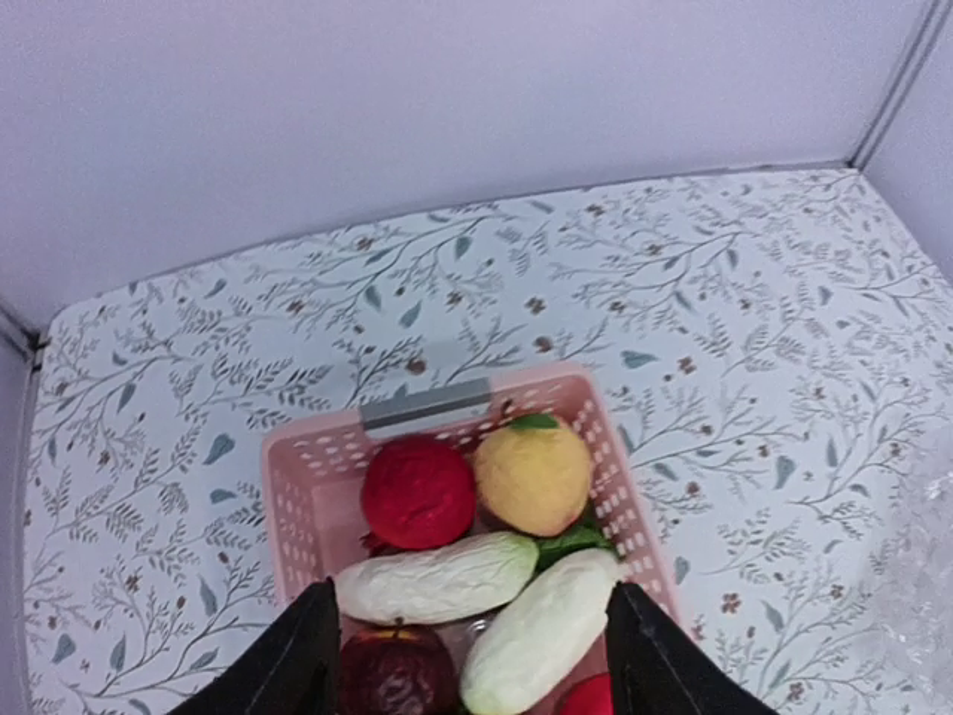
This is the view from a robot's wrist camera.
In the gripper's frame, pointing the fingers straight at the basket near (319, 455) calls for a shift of 99 millimetres to the left and 108 millimetres down.
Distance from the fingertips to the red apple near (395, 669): 189 millimetres.
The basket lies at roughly 313 millimetres from the camera.
